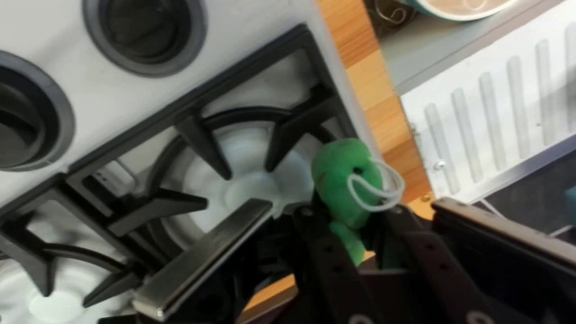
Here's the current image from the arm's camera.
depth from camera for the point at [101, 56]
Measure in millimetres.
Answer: 144 mm
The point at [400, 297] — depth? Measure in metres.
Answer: 0.086 m
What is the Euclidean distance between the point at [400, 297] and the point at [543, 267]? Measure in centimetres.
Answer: 4.6 cm
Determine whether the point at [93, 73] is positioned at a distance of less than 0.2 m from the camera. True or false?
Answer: true
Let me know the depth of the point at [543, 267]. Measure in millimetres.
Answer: 96 mm
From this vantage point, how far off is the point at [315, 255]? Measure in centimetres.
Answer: 9.5 cm
